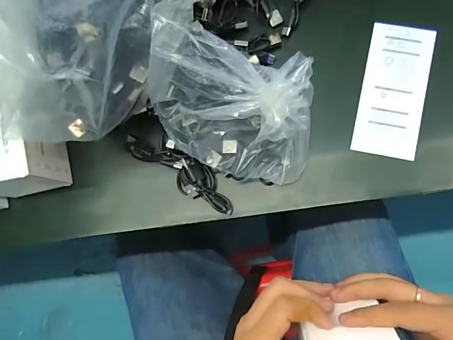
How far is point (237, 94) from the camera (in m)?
0.23
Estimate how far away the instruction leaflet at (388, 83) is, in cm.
31.0
